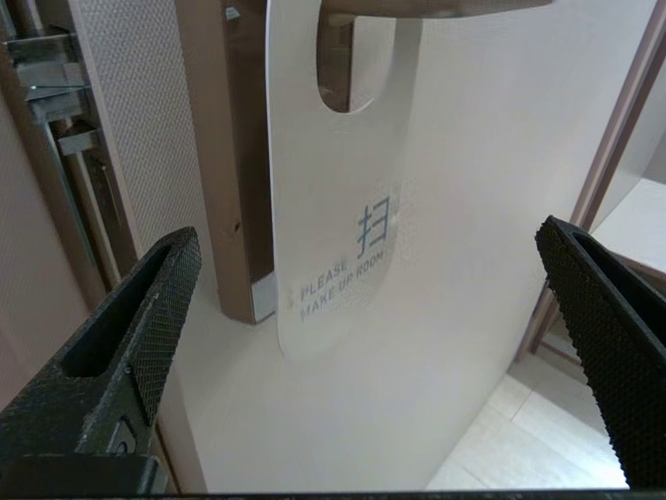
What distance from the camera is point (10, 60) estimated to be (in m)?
0.14

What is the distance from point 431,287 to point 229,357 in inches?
11.04

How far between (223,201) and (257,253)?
29 millimetres

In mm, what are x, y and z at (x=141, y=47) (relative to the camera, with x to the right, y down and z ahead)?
(-65, -69, 154)

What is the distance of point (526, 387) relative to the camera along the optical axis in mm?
1187

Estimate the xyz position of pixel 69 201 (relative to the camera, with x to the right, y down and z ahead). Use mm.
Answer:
(-100, -18, 172)

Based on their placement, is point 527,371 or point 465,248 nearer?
point 465,248

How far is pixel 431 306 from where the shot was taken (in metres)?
0.51

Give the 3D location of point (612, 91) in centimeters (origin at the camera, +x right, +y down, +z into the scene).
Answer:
(47.8, -27.0, 77.3)

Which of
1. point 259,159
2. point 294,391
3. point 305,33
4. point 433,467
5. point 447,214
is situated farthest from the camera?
point 433,467

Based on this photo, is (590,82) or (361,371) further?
(590,82)

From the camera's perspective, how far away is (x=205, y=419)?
0.872 ft

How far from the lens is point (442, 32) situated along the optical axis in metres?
0.29

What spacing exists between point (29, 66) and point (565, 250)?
165mm

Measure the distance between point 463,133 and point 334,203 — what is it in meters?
0.23

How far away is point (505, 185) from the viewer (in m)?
0.52

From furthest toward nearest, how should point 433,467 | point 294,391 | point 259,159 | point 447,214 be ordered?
point 433,467, point 447,214, point 294,391, point 259,159

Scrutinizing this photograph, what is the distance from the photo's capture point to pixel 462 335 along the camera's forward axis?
673mm

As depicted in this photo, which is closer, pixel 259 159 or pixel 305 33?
pixel 305 33

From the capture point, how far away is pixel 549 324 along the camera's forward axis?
47.78 inches

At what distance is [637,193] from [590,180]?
43.0cm

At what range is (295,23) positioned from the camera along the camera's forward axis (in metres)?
0.14

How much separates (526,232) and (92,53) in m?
0.68
